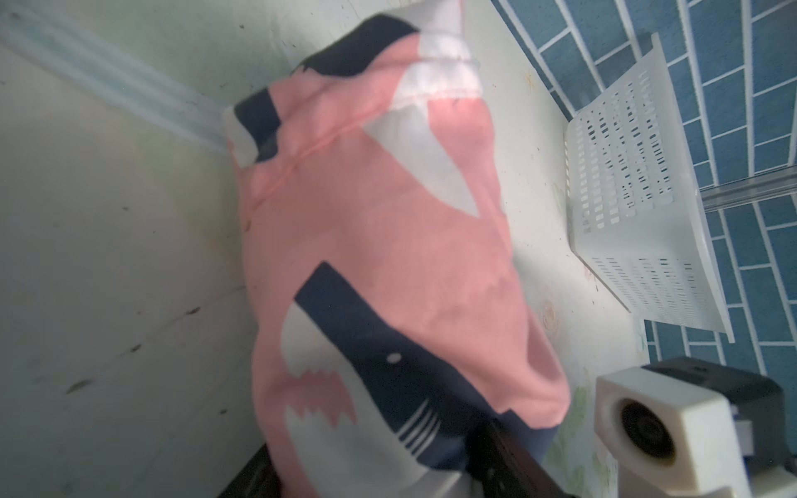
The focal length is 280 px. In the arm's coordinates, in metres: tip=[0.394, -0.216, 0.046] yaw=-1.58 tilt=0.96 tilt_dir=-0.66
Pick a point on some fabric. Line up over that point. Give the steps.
Fabric: pixel (336, 130)
Going straight down, the gripper lands at: (340, 401)
Offset right in the image ≈ -0.043 m
Offset up in the image ≈ 0.067 m
Image right, in the arm's axes = (cos(yaw), sin(yaw)) = (cos(-1.58), sin(-1.58)) = (-0.009, -1.000)
Image up, in the arm's axes = (-sin(yaw), cos(yaw)) = (1.000, -0.009)
Move = offset right × image right + offset up × image up = -0.043 × (-0.009, -1.000) + 0.067 × (1.000, -0.009) = (0.067, 0.042) m
Goal = tip + move = (0.394, -0.216) + (0.067, 0.042) = (0.461, -0.174) m
Length of the move = √(0.067² + 0.042²) = 0.079 m
Lined up already (within 0.02 m)? 0.079 ≥ 0.02, so no
